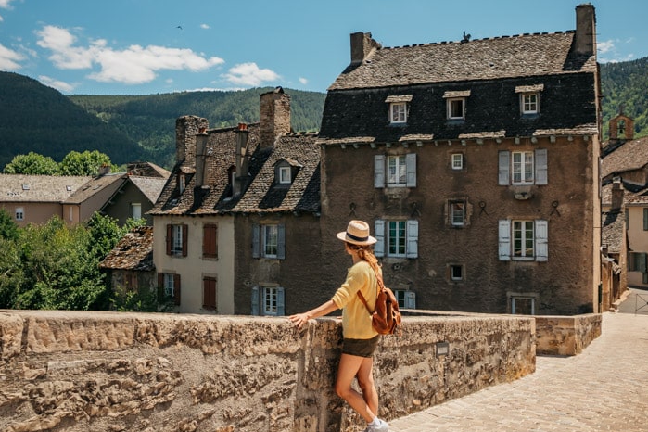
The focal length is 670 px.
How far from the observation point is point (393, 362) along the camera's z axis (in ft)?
22.8

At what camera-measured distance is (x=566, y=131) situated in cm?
2395

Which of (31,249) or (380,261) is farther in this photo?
(31,249)

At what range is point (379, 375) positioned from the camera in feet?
22.0

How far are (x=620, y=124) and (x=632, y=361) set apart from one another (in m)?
53.0

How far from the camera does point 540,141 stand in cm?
2464

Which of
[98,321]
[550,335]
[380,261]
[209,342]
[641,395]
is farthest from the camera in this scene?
[380,261]

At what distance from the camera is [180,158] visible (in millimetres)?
35894

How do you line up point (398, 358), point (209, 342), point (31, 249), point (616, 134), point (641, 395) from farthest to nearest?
point (616, 134) > point (31, 249) > point (641, 395) > point (398, 358) > point (209, 342)

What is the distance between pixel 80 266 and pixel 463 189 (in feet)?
70.7

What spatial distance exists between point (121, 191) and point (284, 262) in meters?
21.5

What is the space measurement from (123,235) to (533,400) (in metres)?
33.8

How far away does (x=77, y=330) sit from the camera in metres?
3.73

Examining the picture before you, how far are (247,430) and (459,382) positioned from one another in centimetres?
457

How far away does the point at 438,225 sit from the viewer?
26.4 m

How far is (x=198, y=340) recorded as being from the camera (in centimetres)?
454

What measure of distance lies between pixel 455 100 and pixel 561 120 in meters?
4.20

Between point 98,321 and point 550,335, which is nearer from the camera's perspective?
point 98,321

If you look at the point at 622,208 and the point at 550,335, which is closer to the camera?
the point at 550,335

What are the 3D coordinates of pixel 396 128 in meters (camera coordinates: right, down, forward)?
(2.93, -3.55, 27.08)

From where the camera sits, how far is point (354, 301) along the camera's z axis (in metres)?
5.53

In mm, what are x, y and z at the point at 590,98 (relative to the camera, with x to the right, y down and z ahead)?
(9652, -4241, 23990)

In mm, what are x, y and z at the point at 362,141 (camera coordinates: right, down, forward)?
(1543, -3028, 27113)
